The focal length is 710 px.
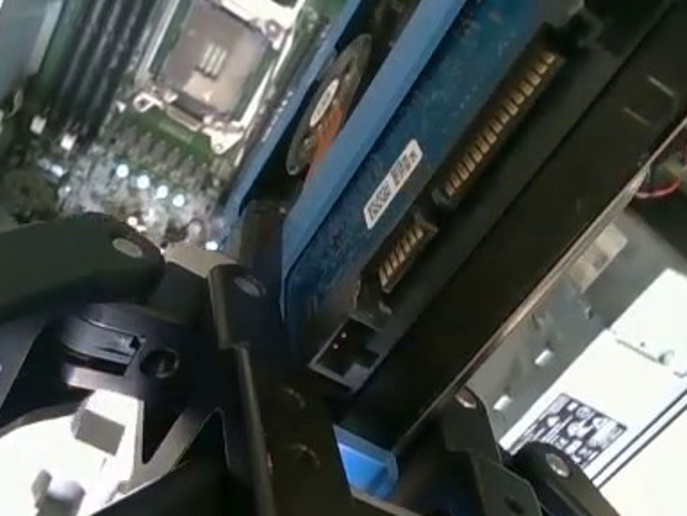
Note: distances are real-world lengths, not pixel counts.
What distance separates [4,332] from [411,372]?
0.202ft

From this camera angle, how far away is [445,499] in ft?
0.34

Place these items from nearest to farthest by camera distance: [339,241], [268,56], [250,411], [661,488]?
1. [250,411]
2. [339,241]
3. [268,56]
4. [661,488]

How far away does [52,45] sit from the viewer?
17.53 inches

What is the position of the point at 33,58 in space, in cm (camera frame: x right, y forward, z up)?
(-19.8, 44.6, 12.7)

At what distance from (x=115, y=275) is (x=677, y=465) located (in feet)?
2.24

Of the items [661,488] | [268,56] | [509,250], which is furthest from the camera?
[661,488]

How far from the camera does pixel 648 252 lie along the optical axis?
0.39 m

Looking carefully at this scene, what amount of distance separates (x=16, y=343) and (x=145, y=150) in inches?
16.13

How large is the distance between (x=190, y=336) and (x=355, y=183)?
0.141 ft

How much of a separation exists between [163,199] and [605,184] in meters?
0.43

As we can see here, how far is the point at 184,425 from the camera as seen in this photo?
3.93 inches

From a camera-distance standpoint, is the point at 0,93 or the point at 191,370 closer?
the point at 191,370

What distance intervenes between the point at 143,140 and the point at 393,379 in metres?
0.40

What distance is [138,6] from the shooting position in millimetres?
440

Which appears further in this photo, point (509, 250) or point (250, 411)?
point (509, 250)

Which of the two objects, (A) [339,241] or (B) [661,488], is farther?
(B) [661,488]

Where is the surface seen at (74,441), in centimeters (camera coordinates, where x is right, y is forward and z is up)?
(-24.3, 61.4, -16.5)

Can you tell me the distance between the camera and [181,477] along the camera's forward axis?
0.08 m

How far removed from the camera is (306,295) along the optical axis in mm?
128

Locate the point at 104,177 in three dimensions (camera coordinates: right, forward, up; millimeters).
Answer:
(-166, 486, 56)

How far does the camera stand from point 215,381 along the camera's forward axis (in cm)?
9.7

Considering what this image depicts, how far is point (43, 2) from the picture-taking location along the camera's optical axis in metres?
0.41
